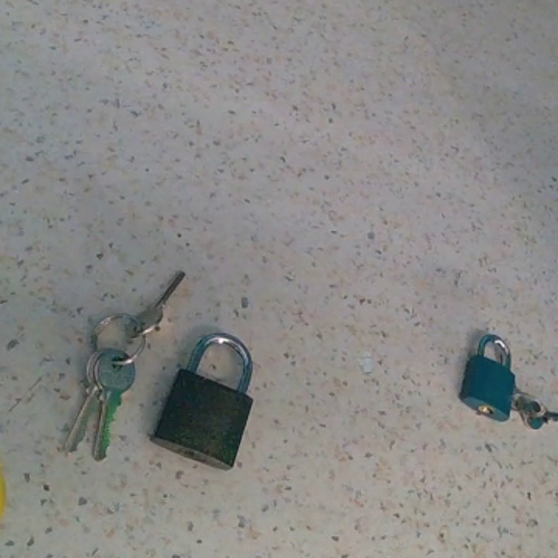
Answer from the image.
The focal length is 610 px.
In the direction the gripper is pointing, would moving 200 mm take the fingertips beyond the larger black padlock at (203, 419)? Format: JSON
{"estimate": true}

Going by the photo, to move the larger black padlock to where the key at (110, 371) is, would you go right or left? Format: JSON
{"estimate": "left"}

